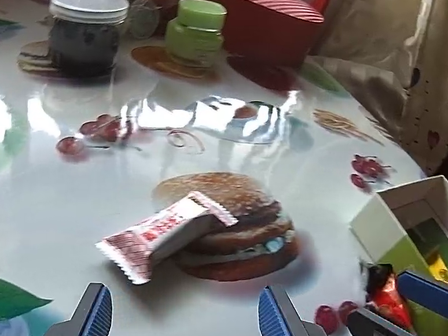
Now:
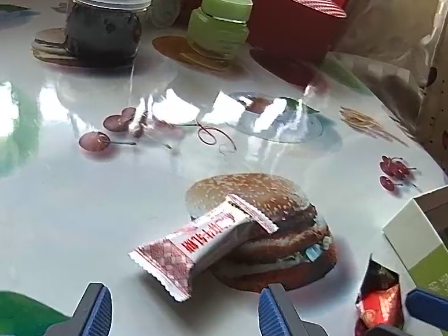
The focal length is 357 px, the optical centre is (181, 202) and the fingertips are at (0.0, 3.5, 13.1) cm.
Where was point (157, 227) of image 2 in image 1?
[123, 220]
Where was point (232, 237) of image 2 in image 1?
[191, 229]
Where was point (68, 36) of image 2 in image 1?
[50, 48]
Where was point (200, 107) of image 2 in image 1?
[175, 113]
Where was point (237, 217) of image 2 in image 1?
[195, 211]
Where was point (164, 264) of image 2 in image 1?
[126, 252]
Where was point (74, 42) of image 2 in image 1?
[56, 54]
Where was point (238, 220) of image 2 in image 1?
[196, 213]
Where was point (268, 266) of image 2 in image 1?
[229, 256]
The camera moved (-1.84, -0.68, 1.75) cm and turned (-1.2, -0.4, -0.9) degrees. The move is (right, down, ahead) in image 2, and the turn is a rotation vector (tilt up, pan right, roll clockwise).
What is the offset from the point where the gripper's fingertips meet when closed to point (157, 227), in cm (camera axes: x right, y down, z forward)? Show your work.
In image 1: (123, 220)
Lens distortion: small
With the camera's turn undone = (123, 220) rotated by (1.2, 0.4, 0.9) degrees = (125, 212)
Parallax in x = 125 - 157 = -32 px
Pixels from centre = 125 - 181 = -56 px
Depth = (focal length * move right - pixels from centre * move ahead) / parallax = (357 * (-1.84) - (-56) * 1.75) / (-32) = (-656.88 - (-98)) / (-32) = -558.88 / (-32) = 17.5 cm
Right of the camera = (x - centre x) * depth / focal length = (157 - 181) * 17.5 / 357 = -1.2 cm
Down from the camera = (y - centre y) * depth / focal length = (227 - 202) * 17.5 / 357 = 1.2 cm
From the fingertips = (right, down, depth) - fingertips = (-1.2, 1.2, 17.5) - (0.0, 3.5, 13.1) = (-1.2, -2.3, 4.4) cm
If I closed now, would that point be between the fingertips? no
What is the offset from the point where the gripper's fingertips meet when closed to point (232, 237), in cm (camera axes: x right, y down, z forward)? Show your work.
In image 1: (191, 229)
Lens distortion: small
With the camera's turn undone = (191, 229) rotated by (1.2, 0.4, 0.9) degrees = (193, 222)
Parallax in x = 193 - 232 = -39 px
Pixels from centre = 193 - 181 = 12 px
Depth = (focal length * move right - pixels from centre * move ahead) / parallax = (357 * (-1.84) - 12 * 1.75) / (-39) = (-656.88 - 21) / (-39) = -677.88 / (-39) = 17.4 cm
Right of the camera = (x - centre x) * depth / focal length = (232 - 181) * 17.4 / 357 = 2.5 cm
Down from the camera = (y - centre y) * depth / focal length = (237 - 202) * 17.4 / 357 = 1.7 cm
From the fingertips = (right, down, depth) - fingertips = (2.5, 1.7, 17.4) - (0.0, 3.5, 13.1) = (2.5, -1.8, 4.3) cm
If I closed now, would that point be between the fingertips? no
